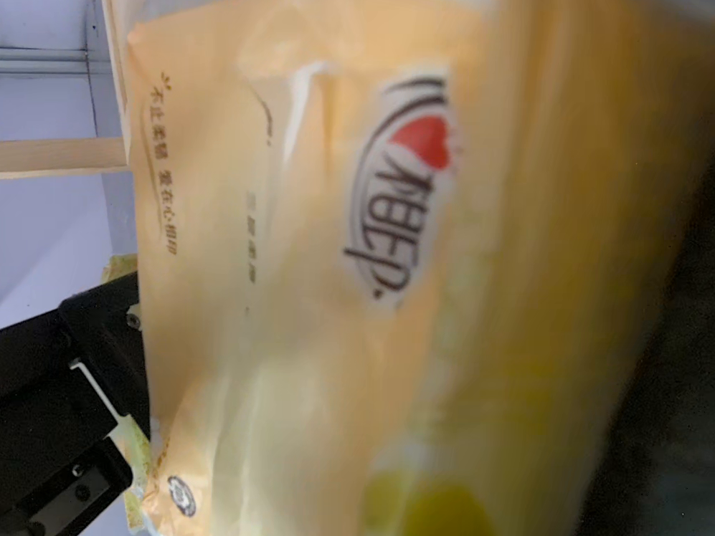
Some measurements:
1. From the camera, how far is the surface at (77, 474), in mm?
Roughly 137 mm
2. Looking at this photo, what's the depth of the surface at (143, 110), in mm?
Roughly 88 mm
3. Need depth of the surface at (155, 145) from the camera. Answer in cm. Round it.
Roughly 9 cm
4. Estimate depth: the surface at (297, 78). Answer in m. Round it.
Roughly 0.06 m
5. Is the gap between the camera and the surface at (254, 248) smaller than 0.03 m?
No
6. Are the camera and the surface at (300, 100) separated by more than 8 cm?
No
